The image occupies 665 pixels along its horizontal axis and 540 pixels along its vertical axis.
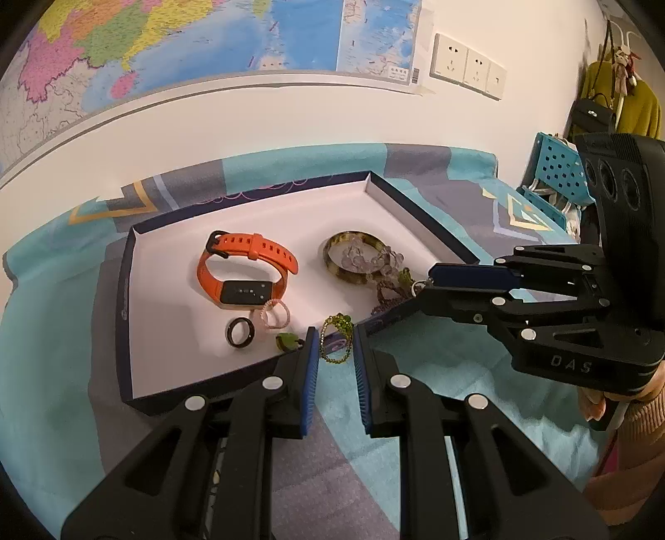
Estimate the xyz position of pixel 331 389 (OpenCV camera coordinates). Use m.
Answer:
(-0.002, 0.079, 0.154)

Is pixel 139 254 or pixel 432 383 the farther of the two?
pixel 139 254

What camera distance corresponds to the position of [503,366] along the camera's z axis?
0.168 metres

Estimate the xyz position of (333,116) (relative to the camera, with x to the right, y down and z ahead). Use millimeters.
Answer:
(-1, -221, 323)

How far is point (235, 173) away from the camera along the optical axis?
0.971 feet

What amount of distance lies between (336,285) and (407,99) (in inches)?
13.67

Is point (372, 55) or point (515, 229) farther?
point (515, 229)

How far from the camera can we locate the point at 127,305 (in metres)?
0.152

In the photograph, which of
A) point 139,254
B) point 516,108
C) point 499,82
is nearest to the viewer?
point 139,254

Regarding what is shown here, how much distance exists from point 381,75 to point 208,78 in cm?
24.9

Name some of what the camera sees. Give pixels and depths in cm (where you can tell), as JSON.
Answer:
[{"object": "orange watch", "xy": [245, 270], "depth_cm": 21.5}, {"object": "pink ring", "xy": [275, 315]}, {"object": "yellow garment", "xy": [636, 108]}, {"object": "white floor", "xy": [175, 332], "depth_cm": 16.2}, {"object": "black ring", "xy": [240, 331]}, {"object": "green bead bracelet", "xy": [336, 339]}]

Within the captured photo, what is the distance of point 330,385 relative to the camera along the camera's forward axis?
0.511ft

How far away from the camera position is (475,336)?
19.0 centimetres

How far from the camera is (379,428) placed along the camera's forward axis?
66mm

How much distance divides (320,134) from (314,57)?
117mm

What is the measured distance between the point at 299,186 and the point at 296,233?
6.5 cm

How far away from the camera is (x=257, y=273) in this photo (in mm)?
214

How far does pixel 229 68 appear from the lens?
0.215m
